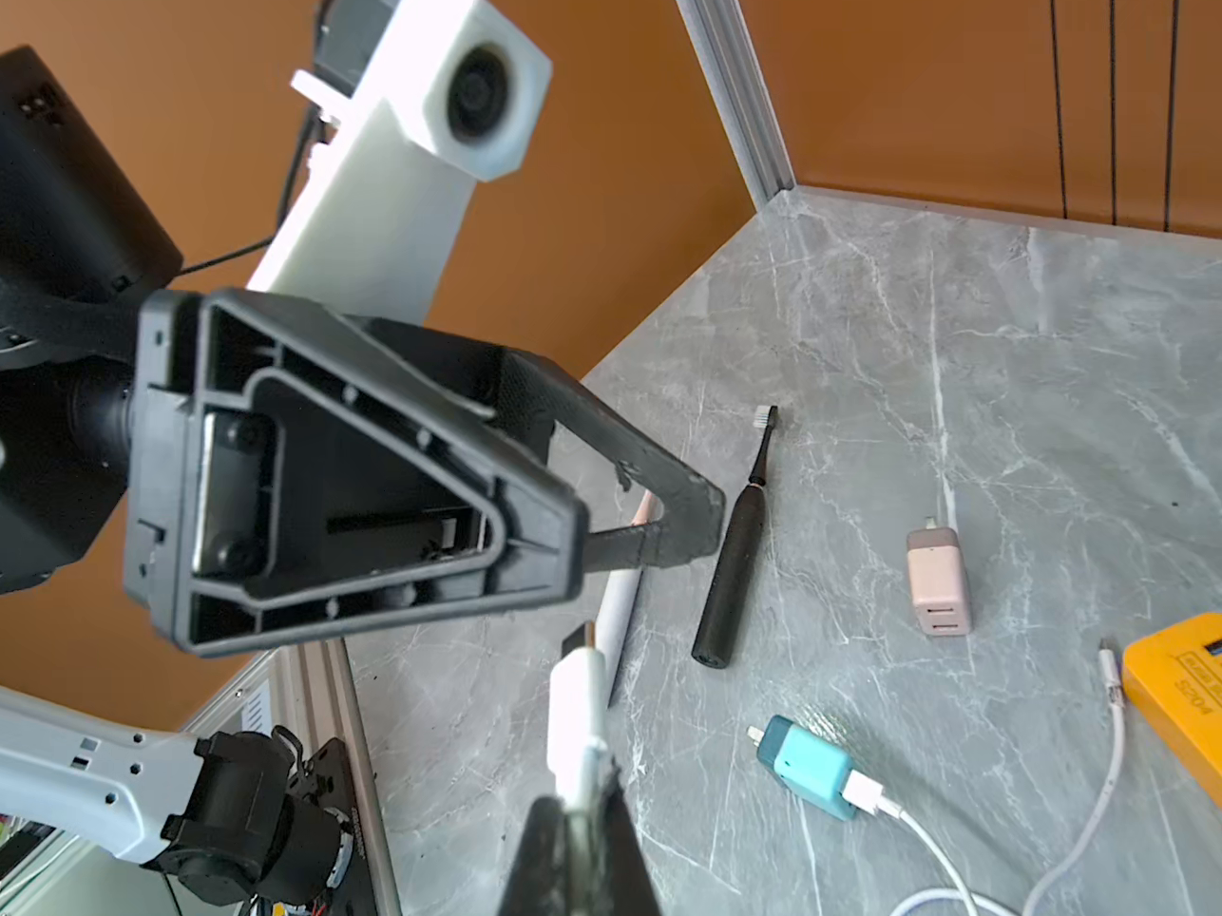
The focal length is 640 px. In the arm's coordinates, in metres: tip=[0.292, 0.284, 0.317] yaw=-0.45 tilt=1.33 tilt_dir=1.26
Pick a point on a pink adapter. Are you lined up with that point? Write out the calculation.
Pink adapter: pixel (939, 582)
Going straight down, the gripper lands: below the picture
Gap right in the picture ≈ 0.083 m
Gap up in the picture ≈ 0.189 m
Picture right, in the arm's axes = (cos(yaw), sin(yaw)) = (cos(-0.45), sin(-0.45)) = (0.900, -0.435)
Picture up, in the arm's axes = (-sin(yaw), cos(yaw)) = (0.435, 0.900)
Move = gap right × picture right + gap up × picture up = 0.083 × (0.900, -0.435) + 0.189 × (0.435, 0.900) = (0.157, 0.134) m
Target = tip + move = (0.292, 0.284) + (0.157, 0.134) = (0.449, 0.418) m
Length of the move = √(0.157² + 0.134²) = 0.206 m
Lined up (within 0.02 m)? 0.206 ≥ 0.02, so no
